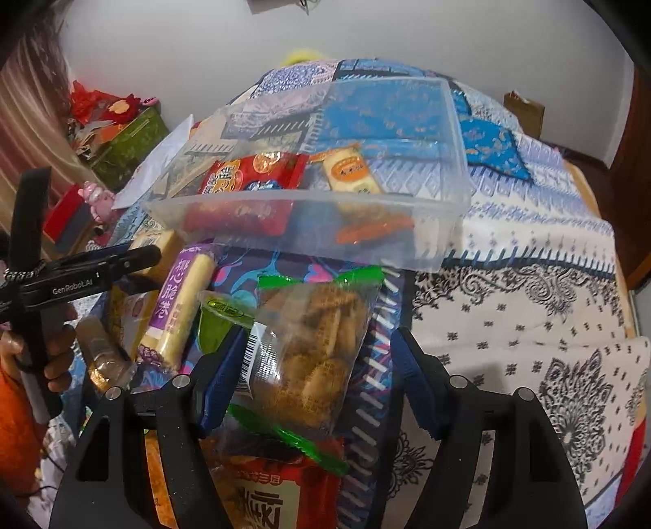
Depth of the point at 418,296 from the viewer? Answer: About 0.15 meters
Quick one: the point at 511,286 or the point at 293,254, which is farther out from the camera? Answer: The point at 293,254
How far off is the point at 272,244 from the point at 145,119? Answer: About 1.65 meters
Estimate the true distance between the point at 358,394 and the point at 249,147. Answer: About 0.32 meters
Please tell me the depth of the point at 272,244 as seen from the camera. Answer: About 0.19 meters
Compare the depth of the point at 358,394 and the point at 145,119. Which is farther? Answer: The point at 145,119
the depth at the point at 249,147? Answer: About 0.31 meters
